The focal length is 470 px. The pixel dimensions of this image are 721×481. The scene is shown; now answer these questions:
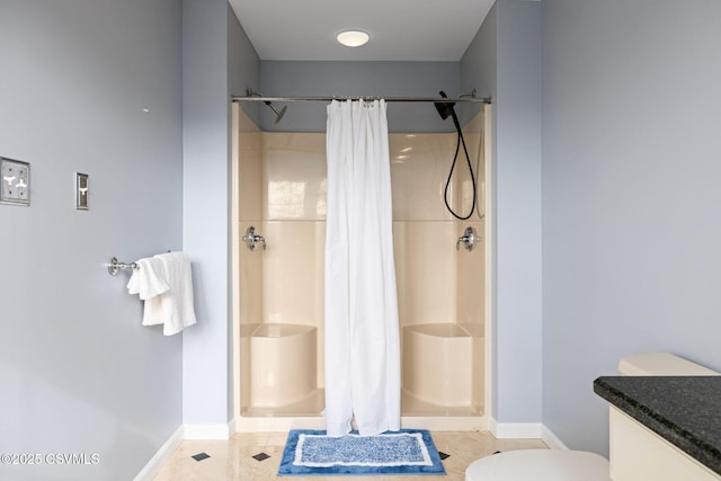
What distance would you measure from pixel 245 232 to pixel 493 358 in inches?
63.8

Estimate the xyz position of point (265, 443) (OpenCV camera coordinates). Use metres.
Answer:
(-0.51, 1.09, 2.56)

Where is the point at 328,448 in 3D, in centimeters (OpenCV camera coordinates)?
(-17, 108, 247)

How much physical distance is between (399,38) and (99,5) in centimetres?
192

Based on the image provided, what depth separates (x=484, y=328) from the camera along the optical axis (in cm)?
272

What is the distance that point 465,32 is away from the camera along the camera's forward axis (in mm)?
3031

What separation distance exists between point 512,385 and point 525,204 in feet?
3.27

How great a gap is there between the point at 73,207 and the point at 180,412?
1.43 metres

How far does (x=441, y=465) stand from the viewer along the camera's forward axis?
2281 millimetres

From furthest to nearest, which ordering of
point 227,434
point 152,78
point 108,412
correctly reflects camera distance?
point 227,434 → point 152,78 → point 108,412

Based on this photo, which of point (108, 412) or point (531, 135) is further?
point (531, 135)

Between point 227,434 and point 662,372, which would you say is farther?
point 227,434

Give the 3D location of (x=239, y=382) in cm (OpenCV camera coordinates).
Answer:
(-69, 81, 270)

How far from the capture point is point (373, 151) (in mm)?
2637

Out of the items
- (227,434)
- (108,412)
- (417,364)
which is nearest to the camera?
(108,412)

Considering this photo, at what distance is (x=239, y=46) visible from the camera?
2854 millimetres

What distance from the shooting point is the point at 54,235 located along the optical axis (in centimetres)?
146

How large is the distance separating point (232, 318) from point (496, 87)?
1953 millimetres

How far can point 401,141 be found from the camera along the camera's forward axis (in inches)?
137

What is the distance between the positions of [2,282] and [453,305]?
284 centimetres

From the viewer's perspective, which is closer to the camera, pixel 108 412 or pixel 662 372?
pixel 662 372

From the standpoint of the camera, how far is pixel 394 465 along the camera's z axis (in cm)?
228

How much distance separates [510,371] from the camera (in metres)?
2.60
